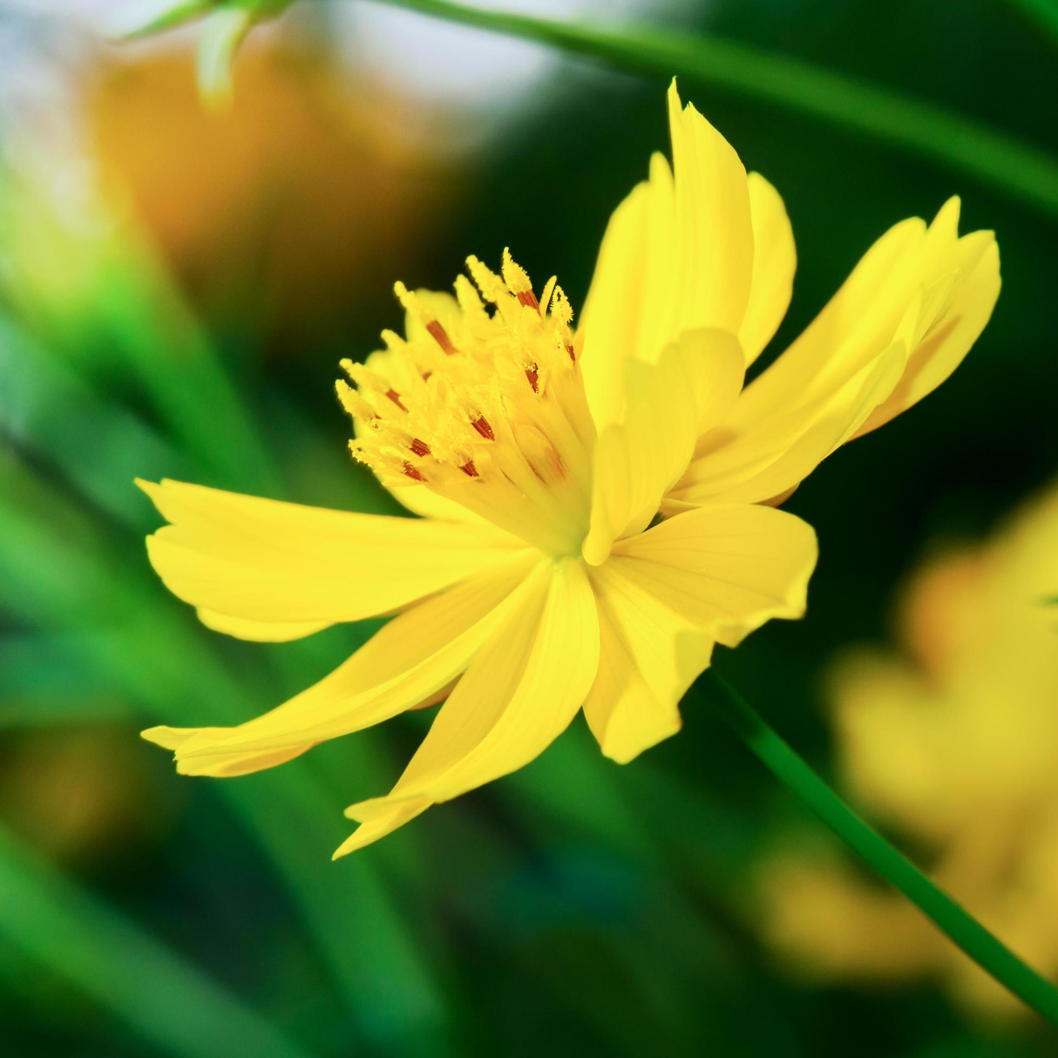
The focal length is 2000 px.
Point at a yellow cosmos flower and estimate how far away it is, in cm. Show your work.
Pixel: (571, 485)
Opposite edges: (182, 759), (955, 210)
Size in pixels = √((955 - 182)² + (759 - 210)²) = 948 px
Actual size ≈ 4.8 cm
Depth = focal length · actual size / size in pixels = 2000 · 4.8 / 948 = 10.1 cm
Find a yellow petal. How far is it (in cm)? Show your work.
Pixel: (360, 679)
Opposite edges: (182, 772), (536, 561)
Size in pixels = √((536 - 182)² + (772 - 561)²) = 412 px
Actual size ≈ 2.1 cm
Depth = focal length · actual size / size in pixels = 2000 · 2.1 / 412 = 10.2 cm
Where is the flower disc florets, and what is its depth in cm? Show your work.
Pixel: (483, 406)
Opposite edges: (400, 285), (573, 553)
Size in pixels = √((573 - 400)² + (553 - 285)²) = 319 px
Actual size ≈ 1.7 cm
Depth = focal length · actual size / size in pixels = 2000 · 1.7 / 319 = 10.7 cm
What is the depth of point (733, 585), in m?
0.092
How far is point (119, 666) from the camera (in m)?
0.186
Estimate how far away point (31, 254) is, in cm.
19.3
